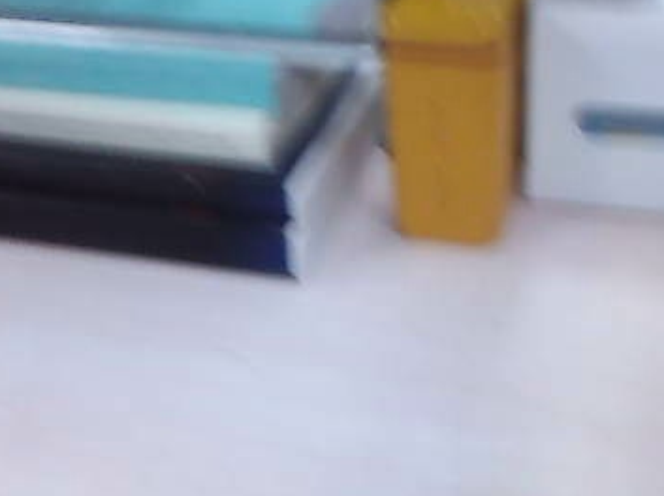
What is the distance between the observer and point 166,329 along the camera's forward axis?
43.3 cm

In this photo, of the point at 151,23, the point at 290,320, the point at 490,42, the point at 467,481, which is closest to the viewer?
the point at 467,481

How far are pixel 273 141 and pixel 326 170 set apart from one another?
3.2 centimetres

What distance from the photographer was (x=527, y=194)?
18.78 inches

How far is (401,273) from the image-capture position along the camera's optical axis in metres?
0.445

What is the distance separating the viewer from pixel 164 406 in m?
0.391

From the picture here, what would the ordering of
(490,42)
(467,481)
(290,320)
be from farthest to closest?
(290,320), (490,42), (467,481)

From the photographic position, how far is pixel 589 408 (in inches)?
14.12

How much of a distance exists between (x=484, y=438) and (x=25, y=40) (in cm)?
32.8

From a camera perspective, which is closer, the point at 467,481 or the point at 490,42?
the point at 467,481

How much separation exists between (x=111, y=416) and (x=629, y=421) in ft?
0.741

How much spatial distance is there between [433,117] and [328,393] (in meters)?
0.141

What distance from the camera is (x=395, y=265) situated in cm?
44.9

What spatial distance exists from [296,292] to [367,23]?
187mm

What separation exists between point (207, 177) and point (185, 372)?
104 millimetres

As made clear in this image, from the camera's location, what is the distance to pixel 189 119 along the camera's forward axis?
0.459 meters

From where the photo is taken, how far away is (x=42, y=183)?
49.0 centimetres

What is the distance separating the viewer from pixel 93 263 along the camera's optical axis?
1.585 ft

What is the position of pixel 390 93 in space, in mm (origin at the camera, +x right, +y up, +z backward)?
(28, 75, -413)

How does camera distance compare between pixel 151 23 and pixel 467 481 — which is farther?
pixel 151 23

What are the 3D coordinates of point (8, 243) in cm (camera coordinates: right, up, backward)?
(-18.3, 0.3, -50.7)

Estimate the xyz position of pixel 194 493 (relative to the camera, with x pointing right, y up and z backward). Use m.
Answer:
(-0.055, -0.099, -0.352)

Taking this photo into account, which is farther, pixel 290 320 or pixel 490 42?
pixel 290 320
